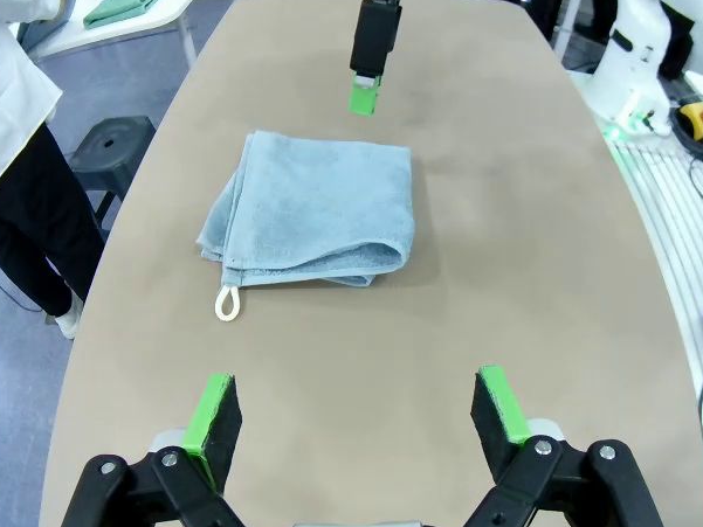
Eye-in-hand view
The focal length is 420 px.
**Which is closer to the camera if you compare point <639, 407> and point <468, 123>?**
Point <639, 407>

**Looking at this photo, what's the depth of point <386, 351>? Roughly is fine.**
339 millimetres

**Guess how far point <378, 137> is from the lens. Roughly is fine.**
478 millimetres

